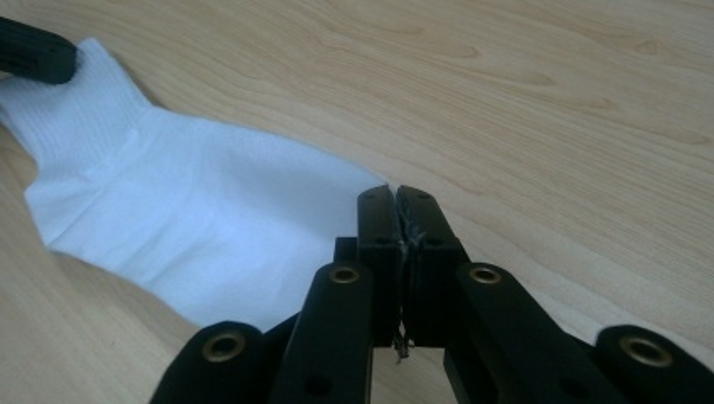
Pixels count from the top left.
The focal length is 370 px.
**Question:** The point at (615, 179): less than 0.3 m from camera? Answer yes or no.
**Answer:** Yes

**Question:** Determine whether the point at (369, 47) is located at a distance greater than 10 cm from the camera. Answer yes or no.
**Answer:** Yes

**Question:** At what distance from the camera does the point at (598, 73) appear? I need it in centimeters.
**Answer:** It's roughly 22.5 cm from the lens.

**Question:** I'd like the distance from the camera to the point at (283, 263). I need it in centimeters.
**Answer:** 17.3 cm or so.

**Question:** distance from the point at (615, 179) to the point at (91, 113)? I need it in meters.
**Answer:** It's about 0.301 m.

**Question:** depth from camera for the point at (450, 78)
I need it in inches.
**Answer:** 9.1 in or so.

